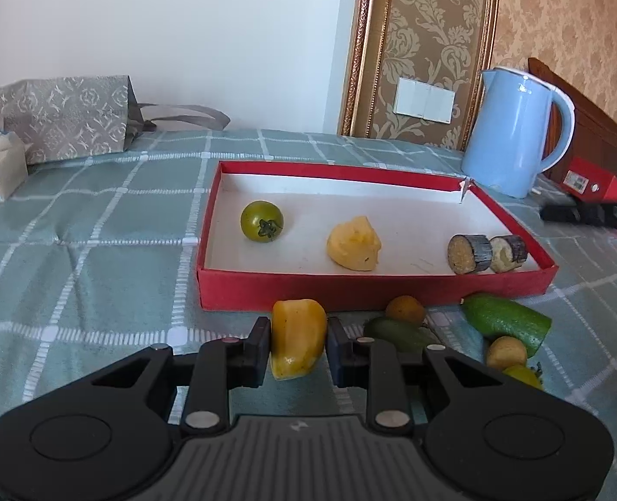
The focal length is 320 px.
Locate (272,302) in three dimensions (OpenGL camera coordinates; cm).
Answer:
(-2.2, -3.2, -19.6)

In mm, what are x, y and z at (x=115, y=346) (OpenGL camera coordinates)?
(-112, -57, -159)

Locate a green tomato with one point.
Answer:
(261,221)

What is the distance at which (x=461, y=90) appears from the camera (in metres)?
0.70

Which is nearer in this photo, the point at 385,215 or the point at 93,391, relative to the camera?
the point at 93,391

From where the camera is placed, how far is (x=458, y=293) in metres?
0.22

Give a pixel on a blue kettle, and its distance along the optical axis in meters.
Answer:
(514, 132), 0.465 meters

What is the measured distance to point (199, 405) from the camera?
6.4 centimetres

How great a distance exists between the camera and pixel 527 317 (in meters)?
0.18

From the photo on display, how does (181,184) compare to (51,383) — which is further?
(181,184)

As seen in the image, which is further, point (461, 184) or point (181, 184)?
point (461, 184)

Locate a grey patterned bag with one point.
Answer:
(59,119)

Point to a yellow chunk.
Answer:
(354, 245)

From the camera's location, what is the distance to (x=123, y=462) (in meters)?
0.04

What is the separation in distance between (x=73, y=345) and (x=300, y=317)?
0.465 feet

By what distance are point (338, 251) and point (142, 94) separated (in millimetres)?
654

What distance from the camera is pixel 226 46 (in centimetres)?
60.6

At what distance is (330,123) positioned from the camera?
72.8 centimetres

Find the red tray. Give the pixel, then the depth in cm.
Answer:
(371, 290), 20.1 cm

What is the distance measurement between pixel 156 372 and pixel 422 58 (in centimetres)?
80.7

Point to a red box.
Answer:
[596,184]

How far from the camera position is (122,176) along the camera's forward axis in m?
0.35

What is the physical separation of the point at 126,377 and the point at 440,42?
85.5 centimetres
